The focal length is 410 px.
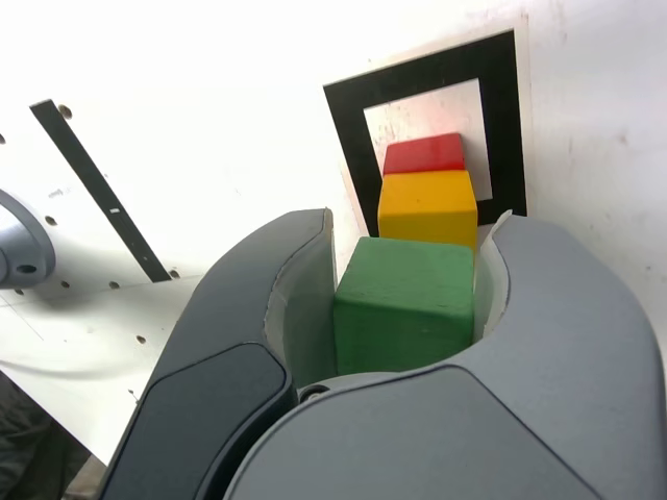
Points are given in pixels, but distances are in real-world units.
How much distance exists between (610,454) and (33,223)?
1.251ft

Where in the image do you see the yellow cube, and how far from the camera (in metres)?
(428, 206), 0.170 metres

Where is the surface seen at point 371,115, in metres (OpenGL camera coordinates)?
(0.023, 0.076, -0.226)

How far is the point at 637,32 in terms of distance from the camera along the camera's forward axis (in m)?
0.18

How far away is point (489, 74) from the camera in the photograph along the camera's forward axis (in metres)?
0.20

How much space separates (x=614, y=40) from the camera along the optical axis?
18.7 cm

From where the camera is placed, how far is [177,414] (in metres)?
0.06

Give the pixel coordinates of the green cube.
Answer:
[401, 300]

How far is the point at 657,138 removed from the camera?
0.21 metres

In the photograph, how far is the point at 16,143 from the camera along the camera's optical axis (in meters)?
0.28

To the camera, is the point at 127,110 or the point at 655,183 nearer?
the point at 655,183

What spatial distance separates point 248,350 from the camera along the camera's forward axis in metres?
0.07

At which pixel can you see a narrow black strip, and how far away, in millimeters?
(96,186), 290 millimeters

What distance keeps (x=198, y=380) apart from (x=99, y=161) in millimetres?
261

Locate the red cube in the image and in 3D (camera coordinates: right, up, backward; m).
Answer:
(424, 154), at (0.049, 0.050, -0.211)

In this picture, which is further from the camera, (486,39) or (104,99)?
(104,99)

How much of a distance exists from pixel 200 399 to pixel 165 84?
0.22 meters

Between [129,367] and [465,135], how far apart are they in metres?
0.39

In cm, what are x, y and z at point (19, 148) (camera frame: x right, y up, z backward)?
(-21.7, 7.1, -28.2)

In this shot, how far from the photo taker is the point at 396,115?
0.22 meters

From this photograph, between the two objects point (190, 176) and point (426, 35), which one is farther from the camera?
point (190, 176)
